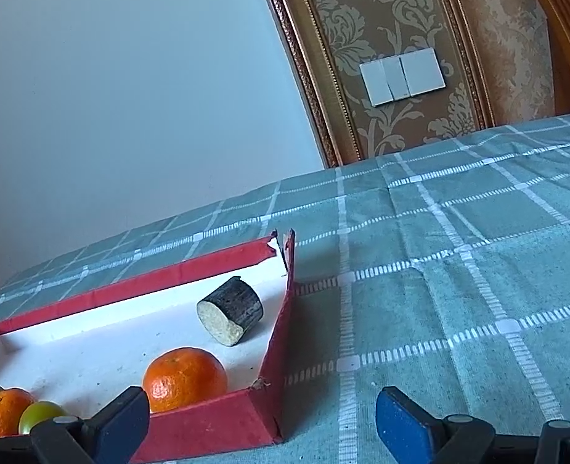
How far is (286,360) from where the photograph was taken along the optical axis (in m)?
0.263

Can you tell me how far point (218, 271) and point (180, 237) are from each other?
0.778 feet

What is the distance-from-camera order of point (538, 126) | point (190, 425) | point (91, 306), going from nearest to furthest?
point (190, 425)
point (91, 306)
point (538, 126)

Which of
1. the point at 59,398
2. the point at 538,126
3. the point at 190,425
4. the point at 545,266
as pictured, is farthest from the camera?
the point at 538,126

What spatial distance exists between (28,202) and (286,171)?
1.879ft

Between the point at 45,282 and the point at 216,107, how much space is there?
48.5cm

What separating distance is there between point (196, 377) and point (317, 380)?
63mm

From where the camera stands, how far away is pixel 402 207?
44.3cm

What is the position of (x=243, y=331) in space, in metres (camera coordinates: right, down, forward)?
(-0.026, 0.063, 0.288)

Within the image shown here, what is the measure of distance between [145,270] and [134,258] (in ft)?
0.244

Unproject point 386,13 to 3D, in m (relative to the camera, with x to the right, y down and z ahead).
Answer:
(0.211, -0.454, 0.865)

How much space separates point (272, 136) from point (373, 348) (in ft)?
2.429

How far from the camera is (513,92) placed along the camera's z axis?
998mm

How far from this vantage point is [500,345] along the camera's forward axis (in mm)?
210

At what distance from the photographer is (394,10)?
34.07 inches

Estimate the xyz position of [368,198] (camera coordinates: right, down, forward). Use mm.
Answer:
(90, -37, 497)

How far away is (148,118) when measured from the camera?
90.4 centimetres

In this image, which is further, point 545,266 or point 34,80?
point 34,80

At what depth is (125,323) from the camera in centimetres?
37.6

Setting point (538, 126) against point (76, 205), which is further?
point (76, 205)

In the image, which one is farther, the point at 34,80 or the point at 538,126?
the point at 34,80

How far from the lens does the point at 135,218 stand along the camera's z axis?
3.125ft

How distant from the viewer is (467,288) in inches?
10.66
